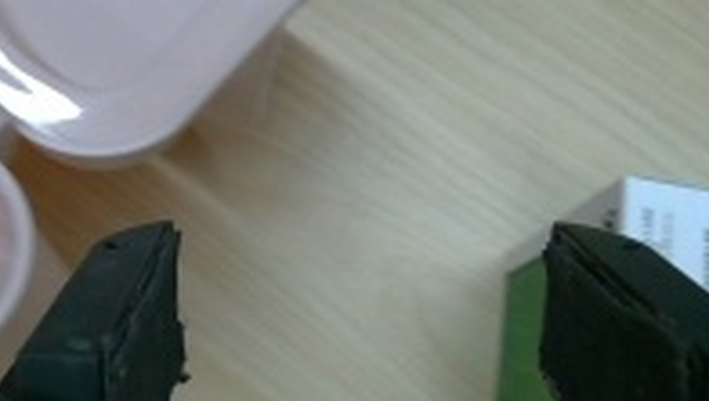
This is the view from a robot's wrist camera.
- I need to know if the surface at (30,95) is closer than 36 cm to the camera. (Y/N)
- Y
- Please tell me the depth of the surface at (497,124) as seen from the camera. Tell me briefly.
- The surface at (497,124) sits about 32.9 cm away.
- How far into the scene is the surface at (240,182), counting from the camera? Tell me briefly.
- Its depth is about 30.4 cm.
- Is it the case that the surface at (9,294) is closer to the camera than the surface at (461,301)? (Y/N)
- Y
